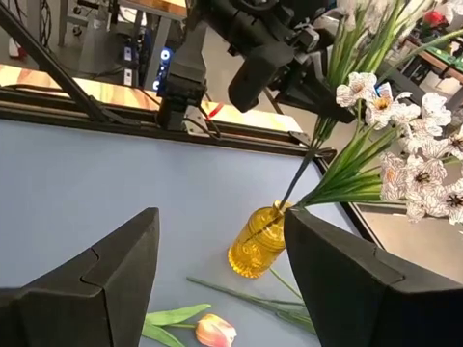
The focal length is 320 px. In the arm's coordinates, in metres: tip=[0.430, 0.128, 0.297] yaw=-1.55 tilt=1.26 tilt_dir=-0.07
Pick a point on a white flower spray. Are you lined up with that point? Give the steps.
White flower spray: at (433, 165)
Where the gripper would land if lowered straight down: below the picture
Error right in the picture: about 0.175 m
Error up in the picture: about 0.110 m
Picture right, in the arm's axes = (cos(yaw), sin(yaw)) = (cos(-1.55), sin(-1.55)) = (0.021, -1.000)
Picture up, in the arm's axes = (-sin(yaw), cos(yaw)) = (1.000, 0.021)
Move = error right * picture right + error up * picture up = 0.175 * (0.021, -1.000) + 0.110 * (1.000, 0.021) = (0.114, -0.173) m
Target = tip + move = (0.430, 0.128) + (0.114, -0.173) = (0.544, -0.045) m
Distance to move = sqrt(0.114^2 + (-0.173)^2) = 0.207 m
Lined up (within 0.02 m)? 0.207 >= 0.02, so no
